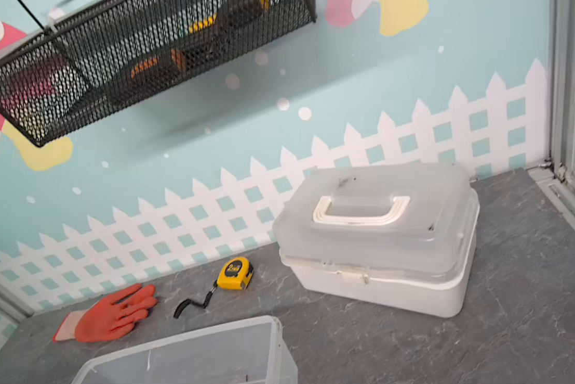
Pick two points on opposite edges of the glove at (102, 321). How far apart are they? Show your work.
Actual size ≈ 17.6 cm
Edge pixels: (74, 336), (154, 296)
Size in pixels = √((154 − 74)² + (336 − 296)²) = 89 px
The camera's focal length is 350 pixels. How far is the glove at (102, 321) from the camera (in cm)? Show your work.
Depth = focal length × actual size / size in pixels = 350 × 17.6 / 89 = 69.2 cm
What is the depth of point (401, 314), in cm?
48.0
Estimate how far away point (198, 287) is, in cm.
67.3
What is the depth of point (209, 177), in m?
0.657
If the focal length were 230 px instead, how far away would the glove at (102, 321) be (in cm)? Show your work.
Depth = focal length × actual size / size in pixels = 230 × 17.6 / 89 = 45.5 cm
